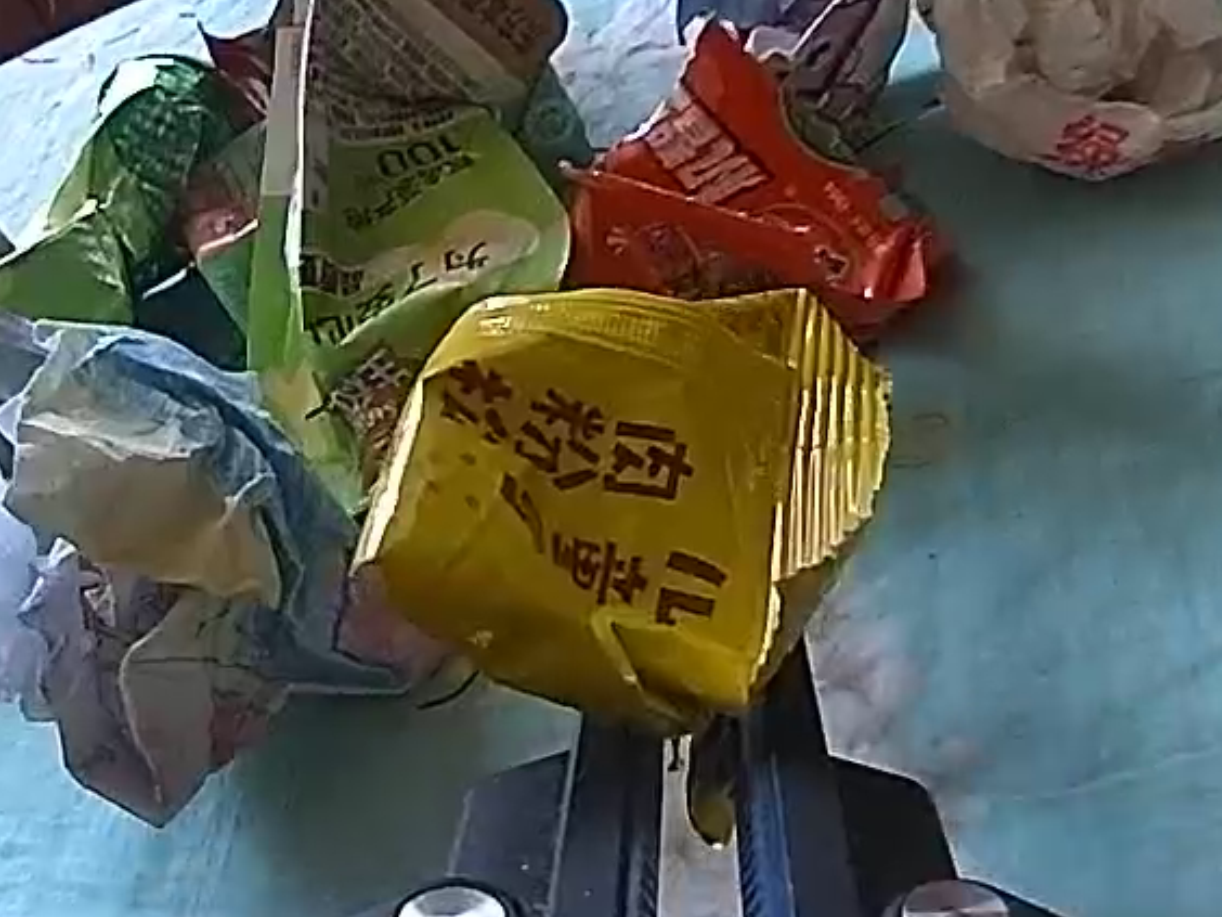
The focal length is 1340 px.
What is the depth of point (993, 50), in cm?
20.8
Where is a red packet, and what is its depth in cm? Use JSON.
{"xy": [716, 200], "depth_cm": 20.1}
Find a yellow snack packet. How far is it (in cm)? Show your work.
Pixel: (620, 493)
Edges: (411, 397), (839, 556)
Size in pixels = √((839 − 411)² + (556 − 397)²) = 457 px
True size ≈ 3.7 cm
Depth = focal length × true size ÷ size in pixels = 1340 × 3.7 ÷ 457 = 10.8 cm
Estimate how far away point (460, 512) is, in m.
0.101
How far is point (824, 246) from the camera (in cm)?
20.1
